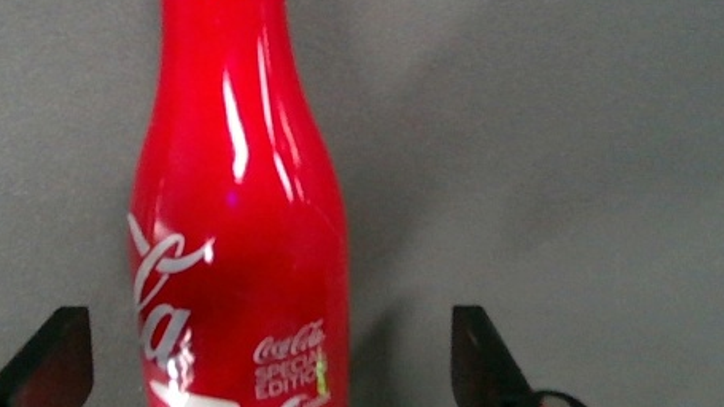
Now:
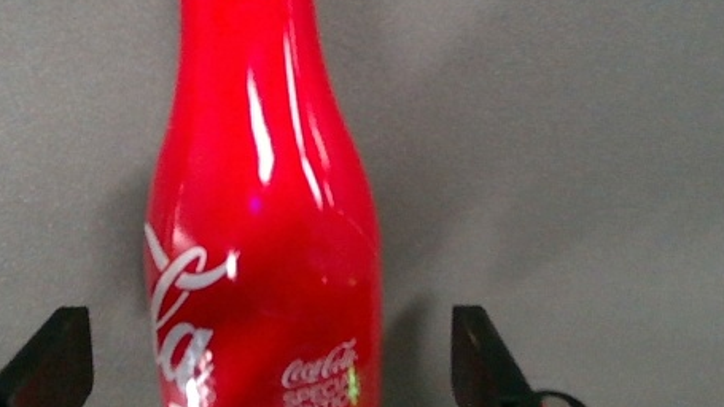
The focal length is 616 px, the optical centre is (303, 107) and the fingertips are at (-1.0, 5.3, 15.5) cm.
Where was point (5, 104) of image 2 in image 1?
out of view
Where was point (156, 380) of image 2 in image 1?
[139, 366]
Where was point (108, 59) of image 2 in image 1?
[95, 61]
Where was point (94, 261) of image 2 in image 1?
[80, 251]
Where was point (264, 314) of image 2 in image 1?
[238, 296]
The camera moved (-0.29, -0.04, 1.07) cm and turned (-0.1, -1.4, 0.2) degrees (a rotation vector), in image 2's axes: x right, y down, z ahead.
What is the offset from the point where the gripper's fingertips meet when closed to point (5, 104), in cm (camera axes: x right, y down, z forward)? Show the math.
Same point in image 1: out of view, so can't triangulate
Depth ≈ 15.2 cm
Right of the camera = (x − centre x) × depth / focal length = (5 − 303) × 15.2 / 616 = -7.4 cm
Down from the camera = (y − centre y) × depth / focal length = (104 − 107) × 15.2 / 616 = -0.1 cm
From the fingertips = (right, down, depth) − fingertips = (-7.4, -0.1, 15.2) − (-1.0, 5.3, 15.5) = (-6.4, -5.4, -0.3) cm
Between the fingers? no
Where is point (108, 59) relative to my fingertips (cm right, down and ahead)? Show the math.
Same point in image 1: (95, 61)
Lens distortion: small
Without the rotation = (95, 61) rotated by (0.1, 1.4, -0.2) degrees = (111, 61)
Parallax in x = 111 − 108 = 3 px, too small to triangulate
Depth ≈ 15.3 cm
Right of the camera = (x − centre x) × depth / focal length = (108 − 303) × 15.3 / 616 = -4.8 cm
Down from the camera = (y − centre y) × depth / focal length = (59 − 107) × 15.3 / 616 = -1.2 cm
From the fingertips = (right, down, depth) − fingertips = (-4.8, -1.2, 15.3) − (-1.0, 5.3, 15.5) = (-3.8, -6.5, -0.2) cm
Between the fingers? no
